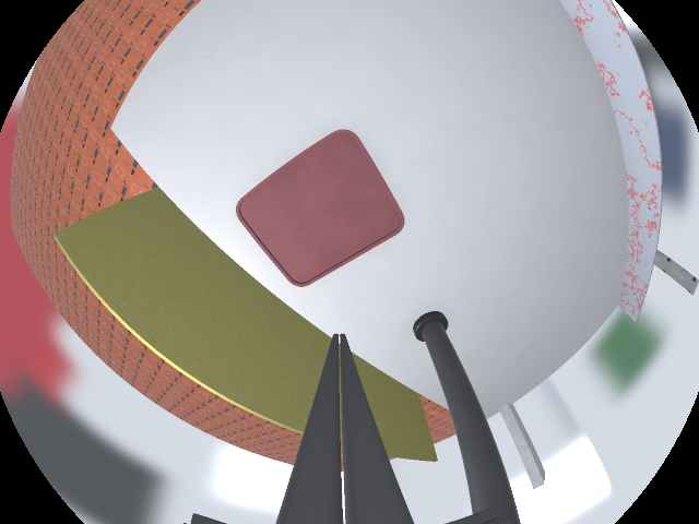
(1) Distance from camera to the surface at (384,94): does it exceed 600 mm? Answer yes or no.
Solution: No.
(2) How far away does the tray at (321,209) sit from the point where this was shot?
Solution: About 401 mm.
(3) Depth check: which is nearer the camera, the surface at (464,103) or the surface at (213,311)?
Solution: The surface at (464,103).
(4) Is the camera more than 160 mm away from the surface at (397,75)? Answer yes or no.
Solution: Yes.
(5) Please estimate how far the surface at (139,130) lies from the tray at (321,209).
Solution: roughly 450 mm
(6) How far do you reckon the surface at (436,54) is from the surface at (397,75)?
Solution: 97 mm
